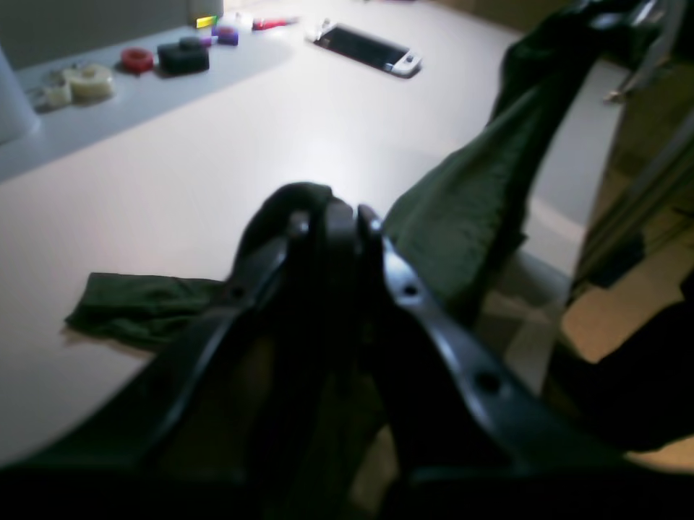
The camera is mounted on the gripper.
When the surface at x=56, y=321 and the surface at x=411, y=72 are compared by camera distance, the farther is the surface at x=411, y=72.
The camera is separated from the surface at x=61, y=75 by 49.4 cm.
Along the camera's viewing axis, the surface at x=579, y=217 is 51.4 cm out.
